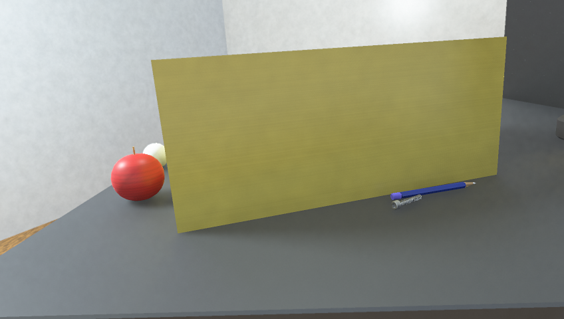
Is it more than 700 millimetres from the camera to the pencil seen at column 429, row 190? no
Find the depth of the point at column 323, row 127. [mm] 396
Find the depth of the bolt seen at column 399, row 204. [mm] 390
Compute the depth of the point at column 5, row 203 in camera coordinates. [mm] 2335
Please tell me whether the point at column 493, row 85 or the point at column 375, row 294 is farther from the camera. point at column 493, row 85
Distance of the point at column 249, row 181 from camera < 680 millimetres? yes
